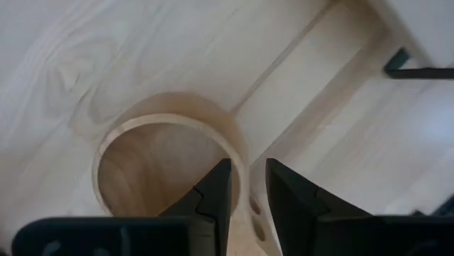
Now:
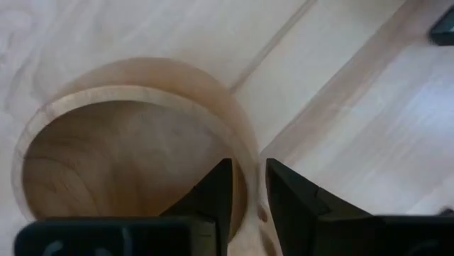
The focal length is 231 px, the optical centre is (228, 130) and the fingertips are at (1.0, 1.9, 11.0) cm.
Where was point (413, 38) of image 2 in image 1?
[372, 73]
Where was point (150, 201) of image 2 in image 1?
[170, 193]
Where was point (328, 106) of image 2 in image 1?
[307, 125]
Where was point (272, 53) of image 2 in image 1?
[262, 86]
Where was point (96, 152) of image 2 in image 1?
[136, 158]
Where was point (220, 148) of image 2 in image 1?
[223, 157]
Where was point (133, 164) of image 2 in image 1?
[159, 167]
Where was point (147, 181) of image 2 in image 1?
[168, 180]
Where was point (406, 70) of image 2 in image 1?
[369, 97]
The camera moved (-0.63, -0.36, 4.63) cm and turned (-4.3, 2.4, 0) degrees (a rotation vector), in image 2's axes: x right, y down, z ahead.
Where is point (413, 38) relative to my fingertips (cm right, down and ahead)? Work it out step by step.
In image 1: (372, 73)
Lens distortion: small
Corrected for the turn = (372, 73) rotated by (4.3, -2.4, 0) degrees = (362, 56)
Disparity in x = 362 − 413 = -51 px
Pixels from centre = 362 − 228 = 134 px
Depth = (focal length × move right − pixels from centre × move ahead) / disparity = (231 × (-0.63) − 134 × 4.63) / (-51) = (-145.53 − 620.42) / (-51) = -765.95 / (-51) = 15.0 cm
Right of the camera ≈ 12.2 cm
Down from the camera ≈ -6.0 cm
From the fingertips = (right, down, depth) − fingertips = (12.2, -6.0, 15.0) − (1.0, 1.9, 11.0) = (11.2, -7.9, 4.0) cm
Is that point where the fingertips would close? no
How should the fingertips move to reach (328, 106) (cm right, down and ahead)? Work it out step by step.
In image 1: (307, 125)
Lens distortion: small
Corrected for the turn = (307, 125) rotated by (4.3, -2.4, 0) degrees = (297, 108)
Disparity in x = 297 − 328 = -31 px
Pixels from centre = 297 − 228 = 69 px
Depth = (focal length × move right − pixels from centre × move ahead) / disparity = (231 × (-0.63) − 69 × 4.63) / (-31) = (-145.53 − 319.47) / (-31) = -465 / (-31) = 15.0 cm
Right of the camera = (x − centre x) × depth / focal length = (328 − 228) × 15.0 / 231 = 6.5 cm
Down from the camera = (y − centre y) × depth / focal length = (106 − 130) × 15.0 / 231 = -1.6 cm
From the fingertips = (right, down, depth) − fingertips = (6.5, -1.6, 15.0) − (1.0, 1.9, 11.0) = (5.5, -3.5, 4.0) cm
Is that point where the fingertips would close? no
